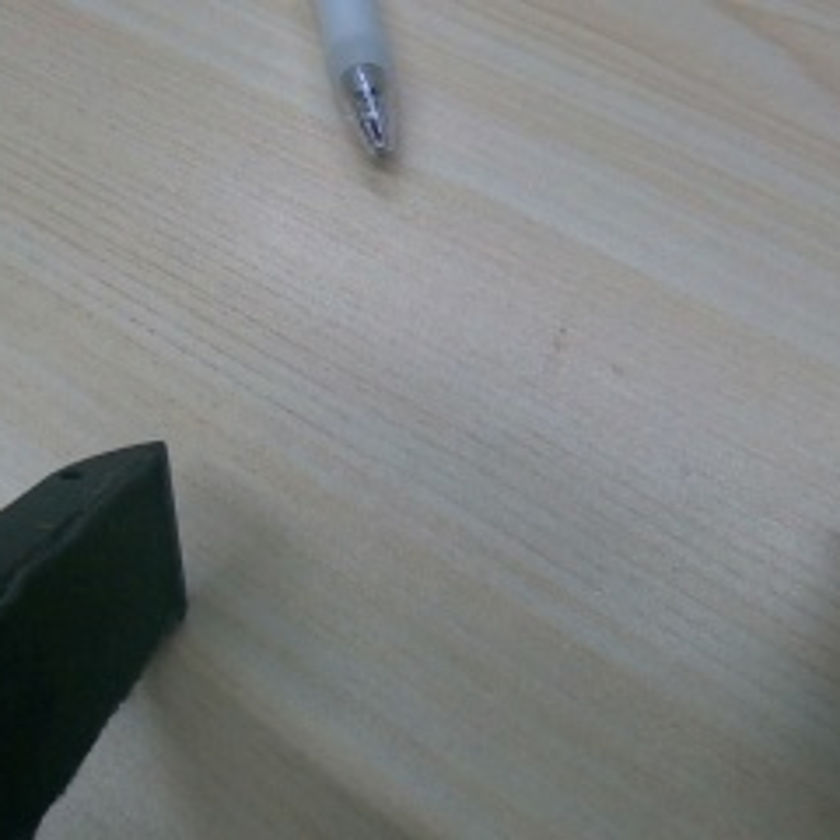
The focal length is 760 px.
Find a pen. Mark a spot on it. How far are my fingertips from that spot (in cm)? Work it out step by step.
Where the fingertips would meet: pixel (538, 463), depth ≈ 11.2 cm
Pen: pixel (358, 61), depth ≈ 12.9 cm
Forward = object depth - fingertip depth = 12.9 - 11.2 = 1.7 cm
Right of the fingertips ≈ -2.9 cm
Down from the fingertips ≈ -6.8 cm
Total distance = sqrt(forward^2 + right^2 + down^2) = sqrt(1.7^2 + (-2.9)^2 + (-6.8)^2) = 7.6 cm
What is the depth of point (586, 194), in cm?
13.0
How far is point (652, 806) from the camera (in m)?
0.09
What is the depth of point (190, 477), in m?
0.11
